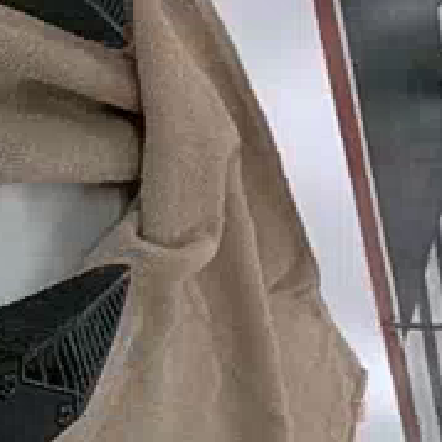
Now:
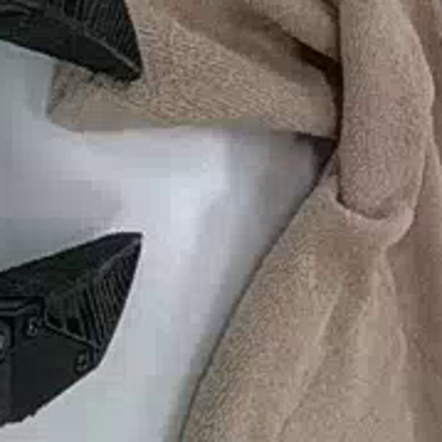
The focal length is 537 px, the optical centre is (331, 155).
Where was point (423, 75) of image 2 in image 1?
[223, 123]
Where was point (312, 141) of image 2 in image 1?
[119, 186]
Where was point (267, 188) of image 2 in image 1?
[69, 227]
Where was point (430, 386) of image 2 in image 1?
[246, 413]
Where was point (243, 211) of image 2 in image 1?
[41, 248]
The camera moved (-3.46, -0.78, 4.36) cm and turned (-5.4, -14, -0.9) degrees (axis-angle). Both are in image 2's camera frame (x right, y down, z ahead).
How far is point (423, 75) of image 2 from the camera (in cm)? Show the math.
Match in image 1: (223, 123)
Lens distortion: small
With the camera's turn undone = (223, 123) rotated by (5.4, 14, 0.9) degrees = (356, 72)
Shift in x = 356 - 423 = -67 px
Pixels from centre = 356 - 331 = 25 px
Depth = (focal length * move right - pixels from centre * move ahead) / shift = (537 * (-3.46) - 25 * 4.36) / (-67) = (-1858.02 - 109) / (-67) = -1967.02 / (-67) = 29.4 cm
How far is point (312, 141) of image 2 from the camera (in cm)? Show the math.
Match in image 1: (119, 186)
Lens distortion: small
With the camera's turn undone = (119, 186) rotated by (5.4, 14, 0.9) degrees = (260, 133)
Shift in x = 260 - 312 = -52 px
Pixels from centre = 260 - 331 = -71 px
Depth = (focal length * move right - pixels from centre * move ahead) / shift = (537 * (-3.46) - (-71) * 4.36) / (-52) = (-1858.02 - (-309.56)) / (-52) = -1548.46 / (-52) = 29.8 cm
